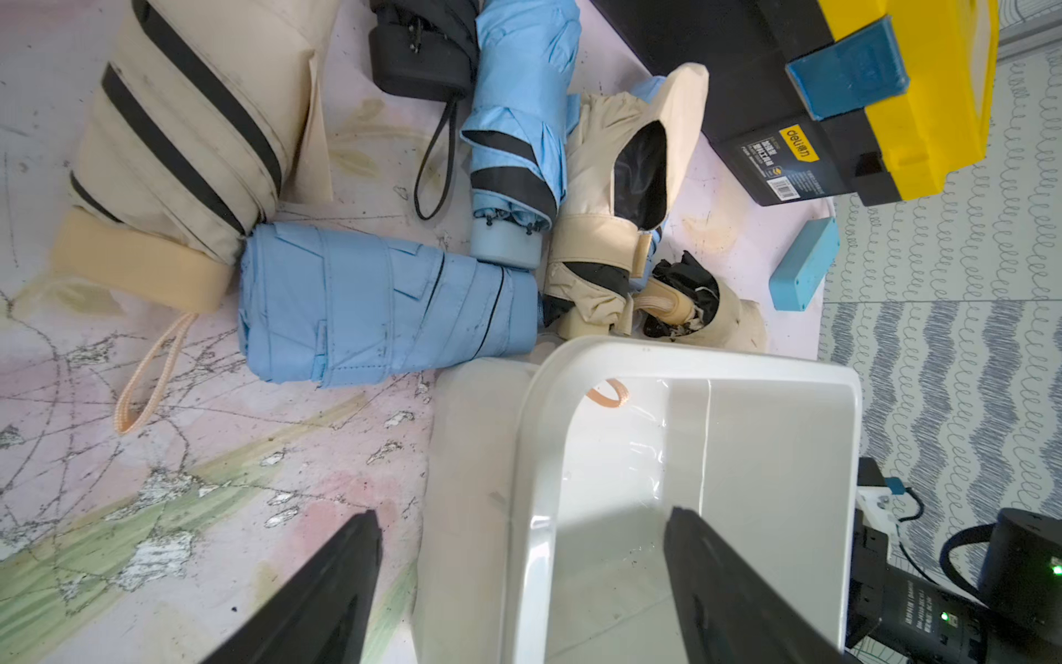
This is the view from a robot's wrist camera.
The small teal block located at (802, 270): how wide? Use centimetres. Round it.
6 cm
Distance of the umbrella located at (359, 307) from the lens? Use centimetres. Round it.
18 cm
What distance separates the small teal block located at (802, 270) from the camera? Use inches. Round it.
19 in
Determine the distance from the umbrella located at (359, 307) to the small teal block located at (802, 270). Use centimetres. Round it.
54 cm
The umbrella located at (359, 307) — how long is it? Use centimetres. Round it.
16 cm
